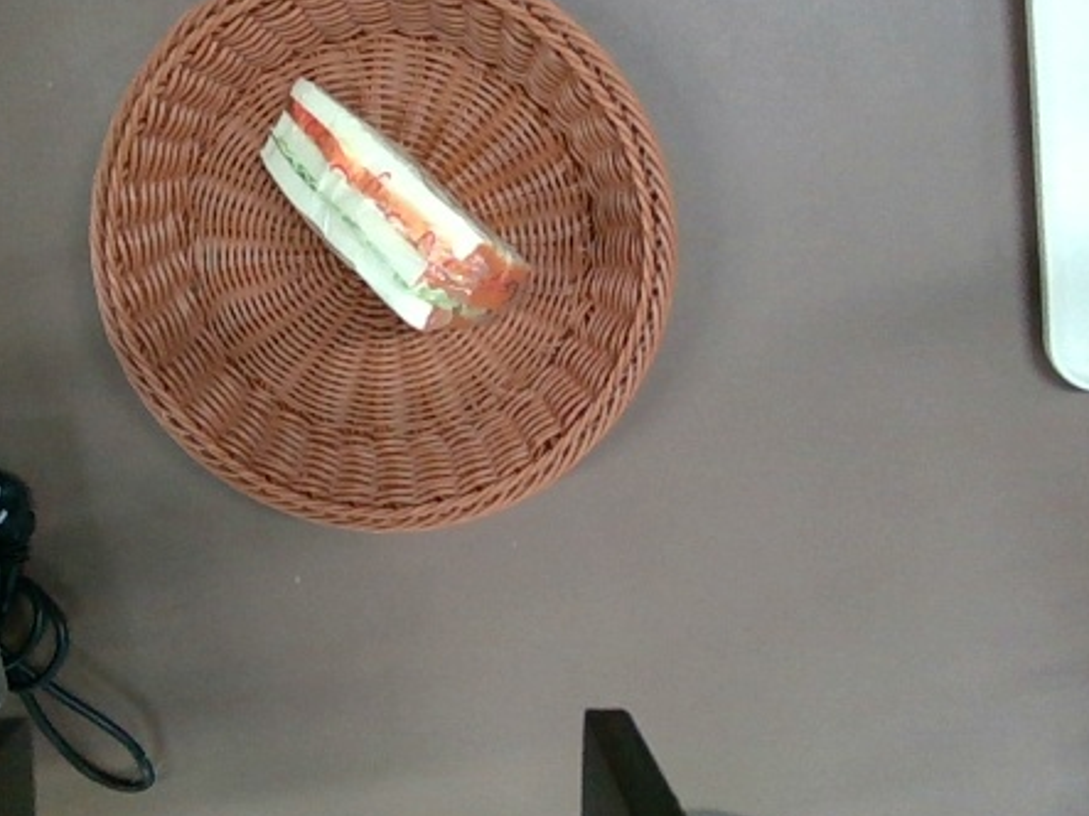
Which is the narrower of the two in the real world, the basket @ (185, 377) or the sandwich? sandwich
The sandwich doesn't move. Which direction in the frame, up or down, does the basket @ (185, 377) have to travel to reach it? up
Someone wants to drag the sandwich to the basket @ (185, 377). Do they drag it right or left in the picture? left
